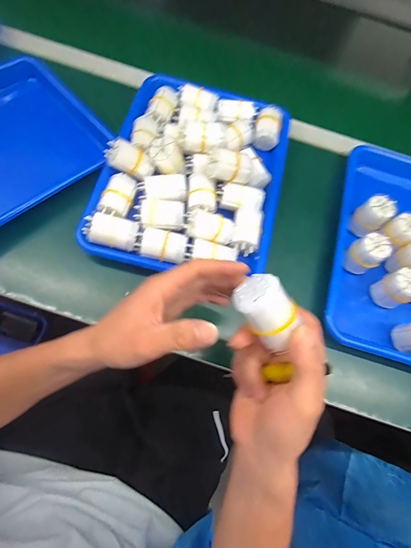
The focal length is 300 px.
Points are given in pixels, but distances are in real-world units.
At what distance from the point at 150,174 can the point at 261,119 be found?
0.201 m

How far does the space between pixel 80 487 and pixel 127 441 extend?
0.267 ft

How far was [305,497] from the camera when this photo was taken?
61.5 cm

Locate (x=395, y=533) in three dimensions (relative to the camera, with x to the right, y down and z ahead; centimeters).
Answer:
(29.2, 39.9, 45.6)

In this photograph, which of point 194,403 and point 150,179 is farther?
point 194,403

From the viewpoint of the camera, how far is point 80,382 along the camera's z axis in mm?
500

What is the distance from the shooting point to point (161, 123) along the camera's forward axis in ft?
1.484

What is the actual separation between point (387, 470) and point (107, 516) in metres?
0.453

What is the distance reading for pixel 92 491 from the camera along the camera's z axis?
388mm

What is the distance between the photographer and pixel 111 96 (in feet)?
1.843

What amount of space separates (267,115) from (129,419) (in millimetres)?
522

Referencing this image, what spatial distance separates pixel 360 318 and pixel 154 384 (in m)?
0.346

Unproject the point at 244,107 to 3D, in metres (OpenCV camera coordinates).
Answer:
(0.061, -0.263, 0.468)

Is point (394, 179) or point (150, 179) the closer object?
point (150, 179)

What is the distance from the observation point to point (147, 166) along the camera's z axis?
0.409m

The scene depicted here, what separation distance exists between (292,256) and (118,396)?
1.172 ft

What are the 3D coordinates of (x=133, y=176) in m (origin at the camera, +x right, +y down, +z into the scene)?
(-0.099, -0.134, 0.408)

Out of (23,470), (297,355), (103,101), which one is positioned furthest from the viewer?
(103,101)

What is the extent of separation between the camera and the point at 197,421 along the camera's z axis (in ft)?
1.524

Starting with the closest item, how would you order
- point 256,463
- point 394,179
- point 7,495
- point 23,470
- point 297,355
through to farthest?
point 297,355 → point 256,463 → point 7,495 → point 23,470 → point 394,179

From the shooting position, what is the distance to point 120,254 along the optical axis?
380 mm

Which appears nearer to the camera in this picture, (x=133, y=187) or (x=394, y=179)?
(x=133, y=187)

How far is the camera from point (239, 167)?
0.389 m
